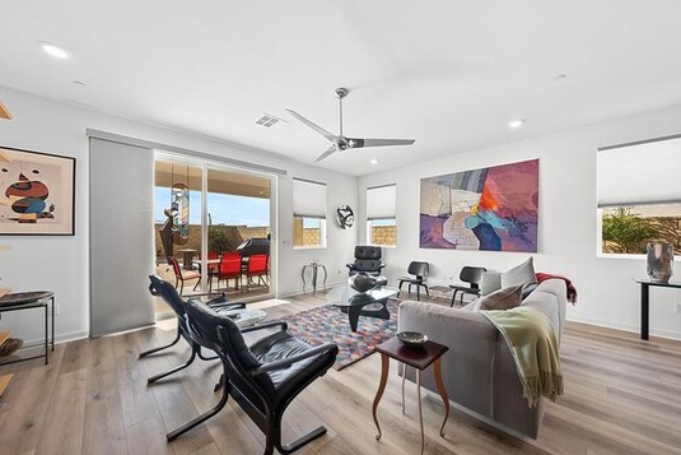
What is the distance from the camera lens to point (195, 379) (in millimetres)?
2528

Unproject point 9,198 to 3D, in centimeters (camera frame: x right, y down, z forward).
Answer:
(-351, -31, 313)

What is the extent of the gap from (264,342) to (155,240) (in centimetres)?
292

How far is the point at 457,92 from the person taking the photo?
2927 mm

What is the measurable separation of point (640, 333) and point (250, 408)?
4.43m

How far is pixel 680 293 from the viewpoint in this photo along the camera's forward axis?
10.0ft

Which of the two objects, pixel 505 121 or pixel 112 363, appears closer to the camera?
pixel 112 363

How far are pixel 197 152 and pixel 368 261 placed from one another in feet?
12.2

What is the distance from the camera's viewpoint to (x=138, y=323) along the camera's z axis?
3814 mm

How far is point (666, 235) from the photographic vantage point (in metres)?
3.27

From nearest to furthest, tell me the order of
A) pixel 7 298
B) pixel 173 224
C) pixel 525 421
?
pixel 525 421 → pixel 7 298 → pixel 173 224

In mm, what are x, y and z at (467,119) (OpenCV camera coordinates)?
(1716, -1442, 3595)

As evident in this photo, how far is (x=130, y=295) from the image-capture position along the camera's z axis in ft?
12.4

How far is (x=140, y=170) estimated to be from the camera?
3867mm

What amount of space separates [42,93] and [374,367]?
4.56m

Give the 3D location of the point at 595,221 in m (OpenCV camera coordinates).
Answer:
(3.55, -0.09, 3.66)

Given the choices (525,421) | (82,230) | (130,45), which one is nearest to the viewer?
(525,421)

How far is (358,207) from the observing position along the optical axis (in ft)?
23.1

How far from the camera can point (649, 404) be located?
1.96 meters

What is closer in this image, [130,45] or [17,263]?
[130,45]

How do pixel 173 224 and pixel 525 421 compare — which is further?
pixel 173 224

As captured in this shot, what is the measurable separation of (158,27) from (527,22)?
8.85 ft

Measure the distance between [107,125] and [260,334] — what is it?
3268mm
